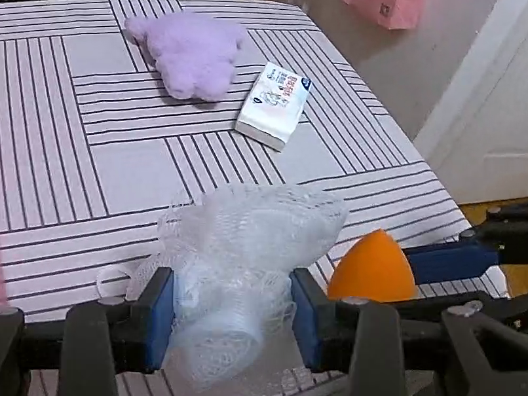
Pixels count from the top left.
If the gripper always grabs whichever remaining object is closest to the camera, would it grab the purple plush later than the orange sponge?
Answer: yes
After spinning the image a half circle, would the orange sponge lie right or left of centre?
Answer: left
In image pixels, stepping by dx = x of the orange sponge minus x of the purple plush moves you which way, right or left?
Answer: right
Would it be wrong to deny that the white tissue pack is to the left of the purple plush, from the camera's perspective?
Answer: no
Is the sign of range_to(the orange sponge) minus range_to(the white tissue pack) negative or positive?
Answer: negative
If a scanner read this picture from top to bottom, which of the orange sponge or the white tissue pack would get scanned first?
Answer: the white tissue pack
